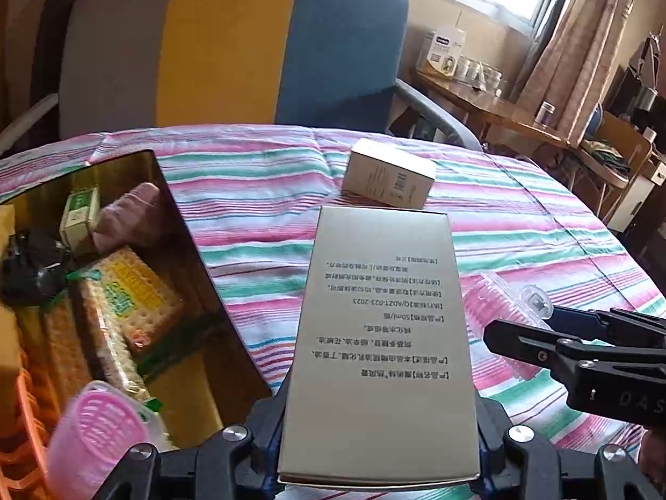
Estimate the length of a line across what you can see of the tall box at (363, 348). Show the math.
True size ~ 5.1 cm
Endpoints: (295, 343), (470, 356)
Size in pixels = sqrt((470 - 295)**2 + (356 - 343)**2) = 175 px
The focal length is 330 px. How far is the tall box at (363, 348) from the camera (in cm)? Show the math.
Depth = focal length * true size / size in pixels = 330 * 5.1 / 175 = 9.6 cm
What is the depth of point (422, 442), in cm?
7.7
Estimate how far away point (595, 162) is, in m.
1.33
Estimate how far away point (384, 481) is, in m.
0.07
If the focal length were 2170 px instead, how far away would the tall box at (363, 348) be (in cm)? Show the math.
Depth = focal length * true size / size in pixels = 2170 * 5.1 / 175 = 63.2 cm
